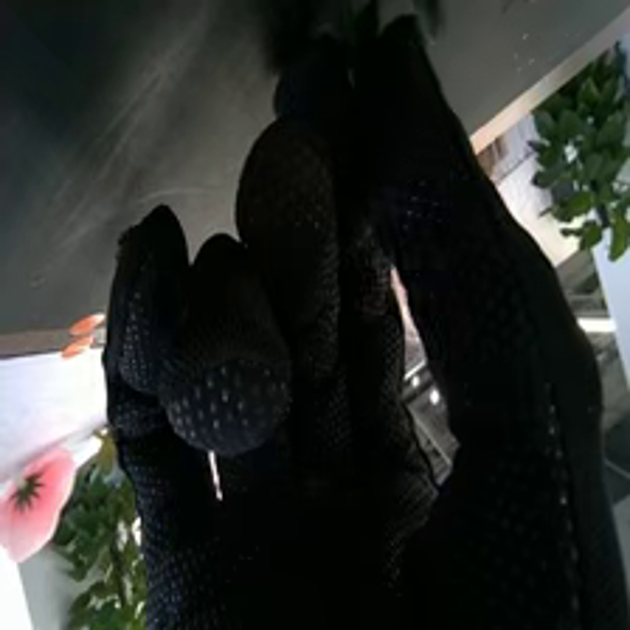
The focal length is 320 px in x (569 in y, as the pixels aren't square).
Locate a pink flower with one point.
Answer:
[35,504]

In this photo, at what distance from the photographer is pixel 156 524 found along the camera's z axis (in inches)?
3.58
